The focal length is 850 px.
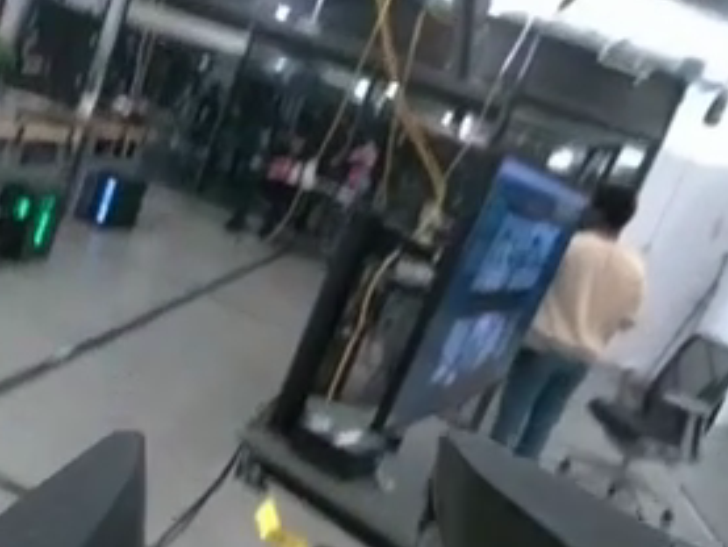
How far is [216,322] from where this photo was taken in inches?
207.00

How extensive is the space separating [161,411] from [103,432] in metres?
0.48

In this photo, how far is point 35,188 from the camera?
5104 millimetres

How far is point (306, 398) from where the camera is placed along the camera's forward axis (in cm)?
140.3

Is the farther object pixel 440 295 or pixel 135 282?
pixel 135 282

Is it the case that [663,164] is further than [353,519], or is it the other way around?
[663,164]

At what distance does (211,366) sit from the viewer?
4.67 meters

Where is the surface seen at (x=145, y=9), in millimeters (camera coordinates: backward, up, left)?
(-5880, 1839, 1530)

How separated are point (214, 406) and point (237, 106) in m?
2.74

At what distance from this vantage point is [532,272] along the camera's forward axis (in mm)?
1547

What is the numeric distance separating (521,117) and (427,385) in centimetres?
506.9

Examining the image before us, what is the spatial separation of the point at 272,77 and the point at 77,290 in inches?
85.36

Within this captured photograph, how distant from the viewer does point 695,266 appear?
6.14 metres

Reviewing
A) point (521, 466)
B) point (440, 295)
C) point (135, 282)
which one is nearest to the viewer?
point (521, 466)

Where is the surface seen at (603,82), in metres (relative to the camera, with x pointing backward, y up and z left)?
(-6.085, 1.256, -1.551)

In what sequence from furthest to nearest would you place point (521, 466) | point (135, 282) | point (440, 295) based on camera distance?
point (135, 282) → point (440, 295) → point (521, 466)

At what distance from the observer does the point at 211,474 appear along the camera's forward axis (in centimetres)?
339.1

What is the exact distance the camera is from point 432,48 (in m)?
6.05

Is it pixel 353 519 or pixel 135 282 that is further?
pixel 135 282

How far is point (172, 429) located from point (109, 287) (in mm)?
1780

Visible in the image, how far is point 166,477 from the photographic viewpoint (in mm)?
3211

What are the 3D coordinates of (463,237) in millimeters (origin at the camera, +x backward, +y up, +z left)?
(-1186, 46, -128)

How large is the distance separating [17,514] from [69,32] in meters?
5.77
